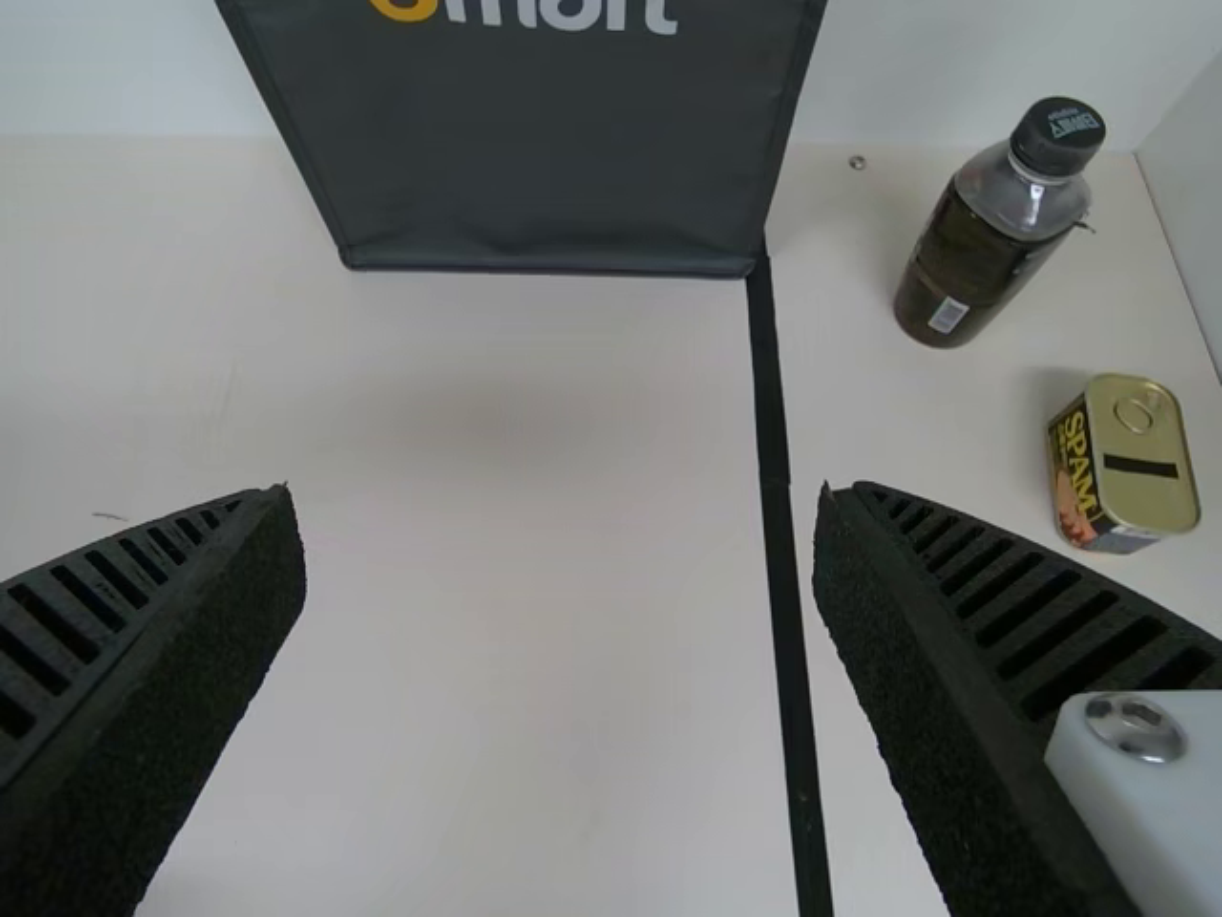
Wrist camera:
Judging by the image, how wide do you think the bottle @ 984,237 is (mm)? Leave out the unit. 72
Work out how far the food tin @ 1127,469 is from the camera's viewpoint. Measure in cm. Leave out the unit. 43.0
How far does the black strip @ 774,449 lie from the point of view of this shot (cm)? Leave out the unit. 48.3
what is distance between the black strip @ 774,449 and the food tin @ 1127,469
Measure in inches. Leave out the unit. 7.9
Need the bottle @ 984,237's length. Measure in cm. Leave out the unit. 16.6
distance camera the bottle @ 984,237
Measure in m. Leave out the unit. 0.427
